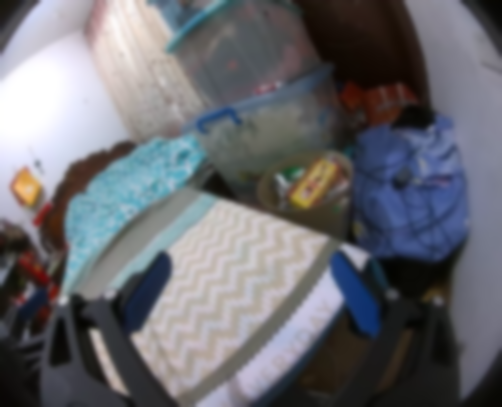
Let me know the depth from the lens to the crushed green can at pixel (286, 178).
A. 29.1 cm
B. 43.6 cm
B. 43.6 cm
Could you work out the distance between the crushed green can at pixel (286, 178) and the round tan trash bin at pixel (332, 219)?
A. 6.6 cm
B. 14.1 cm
B. 14.1 cm
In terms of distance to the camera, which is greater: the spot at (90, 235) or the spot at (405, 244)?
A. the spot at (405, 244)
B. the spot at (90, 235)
B. the spot at (90, 235)
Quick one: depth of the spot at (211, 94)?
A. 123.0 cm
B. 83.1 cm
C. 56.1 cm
C. 56.1 cm
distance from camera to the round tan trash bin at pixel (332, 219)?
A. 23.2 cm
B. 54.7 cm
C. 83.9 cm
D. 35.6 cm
D. 35.6 cm
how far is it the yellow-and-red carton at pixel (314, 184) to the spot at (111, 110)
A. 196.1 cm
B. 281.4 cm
B. 281.4 cm
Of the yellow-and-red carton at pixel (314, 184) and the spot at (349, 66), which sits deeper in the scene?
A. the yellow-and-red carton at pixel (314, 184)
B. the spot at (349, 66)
B. the spot at (349, 66)
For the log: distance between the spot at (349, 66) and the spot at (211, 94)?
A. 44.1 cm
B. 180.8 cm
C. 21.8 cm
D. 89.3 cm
D. 89.3 cm
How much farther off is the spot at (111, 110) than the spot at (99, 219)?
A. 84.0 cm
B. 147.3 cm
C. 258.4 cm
A. 84.0 cm
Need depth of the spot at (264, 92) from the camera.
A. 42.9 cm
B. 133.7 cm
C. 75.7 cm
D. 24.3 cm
A. 42.9 cm
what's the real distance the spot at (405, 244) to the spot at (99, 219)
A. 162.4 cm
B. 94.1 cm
A. 162.4 cm
